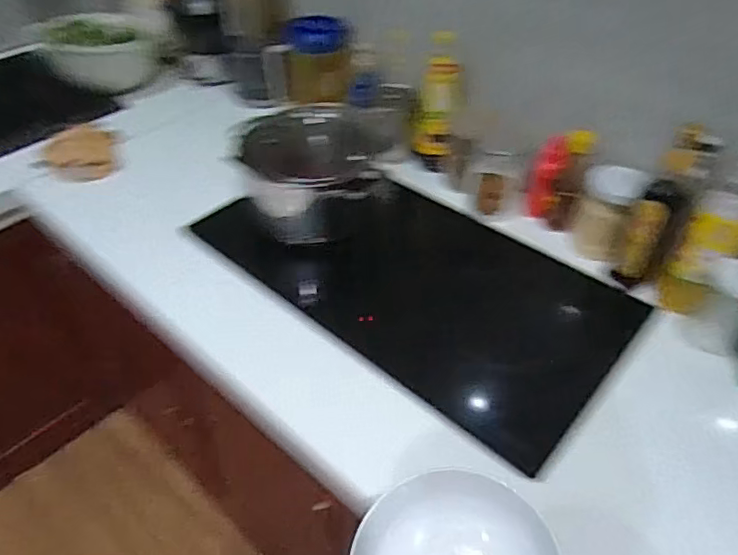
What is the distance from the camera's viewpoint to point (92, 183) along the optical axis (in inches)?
45.34

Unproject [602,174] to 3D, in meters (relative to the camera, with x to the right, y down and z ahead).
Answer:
(0.364, -0.161, 0.910)

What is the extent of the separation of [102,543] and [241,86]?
44.21 inches

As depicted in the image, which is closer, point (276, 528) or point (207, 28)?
point (207, 28)

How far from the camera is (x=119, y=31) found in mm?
1318

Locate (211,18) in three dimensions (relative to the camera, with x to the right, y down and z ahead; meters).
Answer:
(-0.353, -0.580, 1.265)

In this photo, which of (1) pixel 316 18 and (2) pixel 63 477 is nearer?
(1) pixel 316 18

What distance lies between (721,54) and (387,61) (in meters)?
0.571

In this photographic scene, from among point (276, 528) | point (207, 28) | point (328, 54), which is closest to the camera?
point (328, 54)

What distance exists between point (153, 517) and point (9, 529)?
323mm

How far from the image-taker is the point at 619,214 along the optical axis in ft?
2.966

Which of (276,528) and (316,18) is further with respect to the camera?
(276,528)

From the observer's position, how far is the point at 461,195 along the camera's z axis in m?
1.086

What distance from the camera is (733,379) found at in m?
0.807

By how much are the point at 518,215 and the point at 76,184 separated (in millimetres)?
873

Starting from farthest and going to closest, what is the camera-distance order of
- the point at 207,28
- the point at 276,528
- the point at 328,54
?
1. the point at 276,528
2. the point at 207,28
3. the point at 328,54

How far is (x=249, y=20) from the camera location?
123.4cm

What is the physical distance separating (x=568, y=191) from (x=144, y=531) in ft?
3.999

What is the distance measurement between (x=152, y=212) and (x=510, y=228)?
72.8 cm

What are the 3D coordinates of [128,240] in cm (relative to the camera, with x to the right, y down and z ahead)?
(-50.0, -7.7, 116.9)

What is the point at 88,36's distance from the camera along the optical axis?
52.12 inches

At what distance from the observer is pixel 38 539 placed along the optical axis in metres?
1.309

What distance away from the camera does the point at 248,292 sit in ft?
3.425
